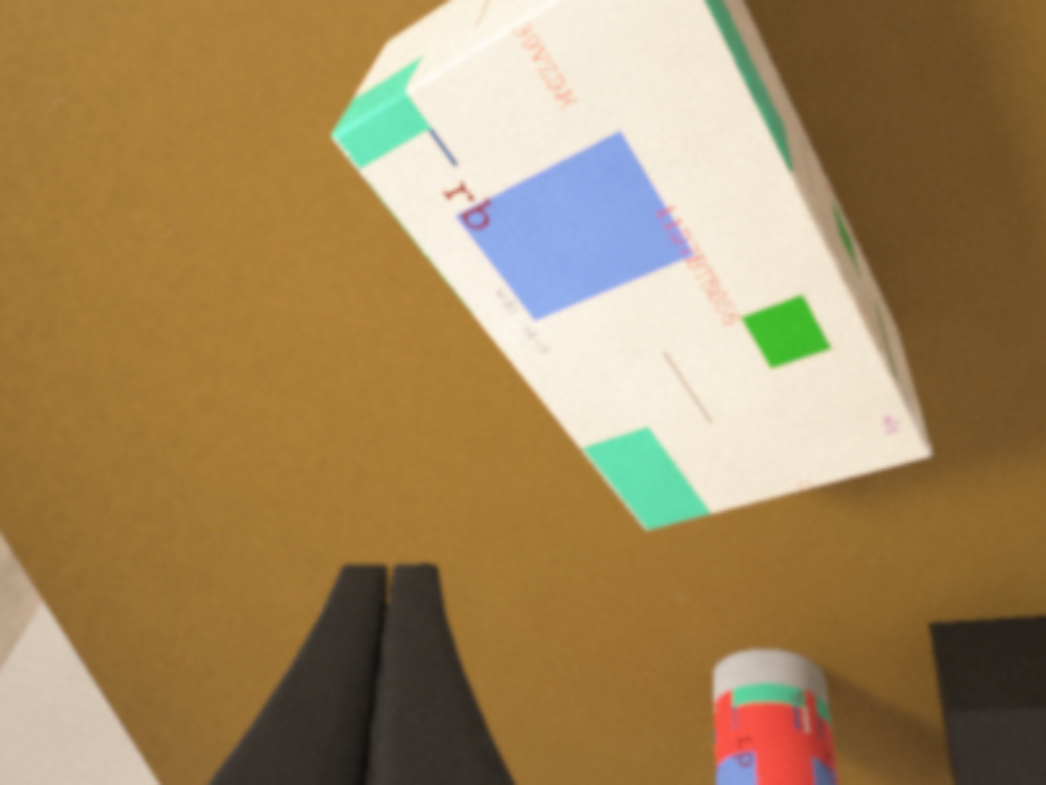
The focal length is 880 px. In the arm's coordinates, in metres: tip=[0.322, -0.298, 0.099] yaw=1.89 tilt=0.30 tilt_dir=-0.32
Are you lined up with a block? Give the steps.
Block: pixel (1034, 733)
Spot straight below the gripper: (499, 193)
Gap right in the picture ≈ 0.192 m
Gap up in the picture ≈ -0.204 m
Picture right, in the arm's axes = (cos(yaw), sin(yaw)) = (cos(1.89), sin(1.89)) = (-0.314, 0.949)
Picture up, in the arm's axes = (-sin(yaw), cos(yaw)) = (-0.949, -0.314)
Move = gap right × picture right + gap up × picture up = 0.192 × (-0.314, 0.949) + (-0.204) × (-0.949, -0.314) = (0.133, 0.246) m
Target = tip + move = (0.322, -0.298) + (0.133, 0.246) = (0.455, -0.052) m
Distance to move = √(0.133² + 0.246²) = 0.280 m
Lined up (within 0.02 m)? 0.280 ≥ 0.02, so no
